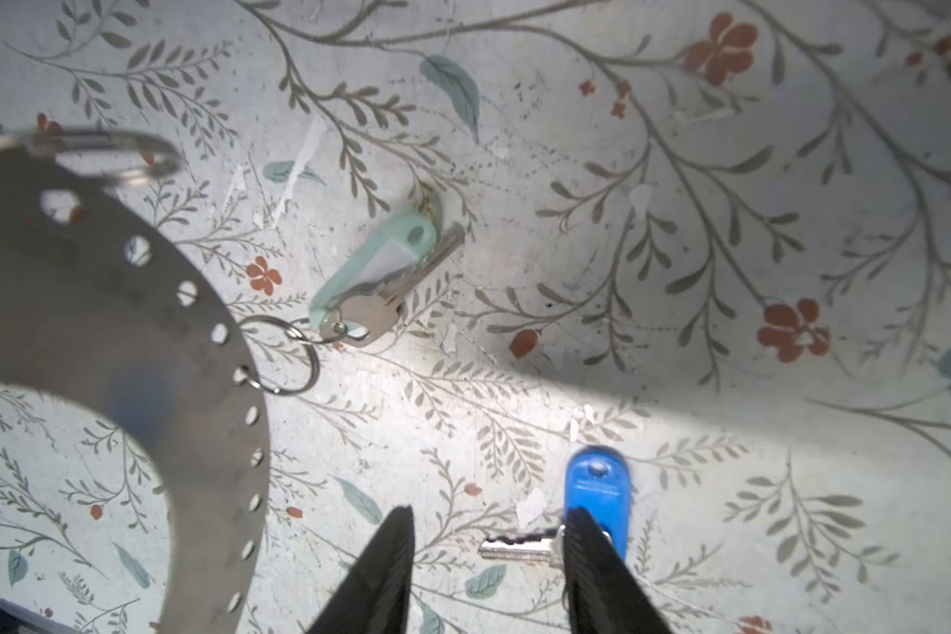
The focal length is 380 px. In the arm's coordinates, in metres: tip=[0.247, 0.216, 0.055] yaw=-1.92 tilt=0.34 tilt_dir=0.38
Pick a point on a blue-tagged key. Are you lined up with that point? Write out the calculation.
Blue-tagged key: at (597, 488)
Spot straight below the gripper: (515, 430)
Gap right in the image ≈ 0.030 m
Gap up in the image ≈ -0.016 m
Image right, in the arm's axes = (cos(yaw), sin(yaw)) = (cos(-1.92), sin(-1.92)) = (-0.342, -0.940)
Image up, in the arm's axes = (-sin(yaw), cos(yaw)) = (0.940, -0.342)
Move = gap right × image right + gap up × image up = 0.030 × (-0.342, -0.940) + (-0.016) × (0.940, -0.342) = (-0.025, -0.023) m
Goal = tip + move = (0.247, 0.216) + (-0.025, -0.023) = (0.222, 0.193) m
Length of the move = √((-0.025)² + (-0.023)²) = 0.034 m
Lined up (within 0.02 m)? 0.034 ≥ 0.02, so no
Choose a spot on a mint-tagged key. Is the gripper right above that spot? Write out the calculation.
Mint-tagged key: at (377, 268)
Spot straight below the gripper: (515, 430)
Gap right in the image ≈ -0.049 m
Gap up in the image ≈ 0.055 m
Image right, in the arm's axes = (cos(yaw), sin(yaw)) = (cos(-1.92), sin(-1.92)) = (-0.342, -0.940)
Image up, in the arm's axes = (-sin(yaw), cos(yaw)) = (0.940, -0.342)
Move = gap right × image right + gap up × image up = -0.049 × (-0.342, -0.940) + 0.055 × (0.940, -0.342) = (0.068, 0.027) m
Goal = tip + move = (0.247, 0.216) + (0.068, 0.027) = (0.315, 0.243) m
Length of the move = √(0.068² + 0.027²) = 0.073 m
Lined up (within 0.02 m)? 0.073 ≥ 0.02, so no
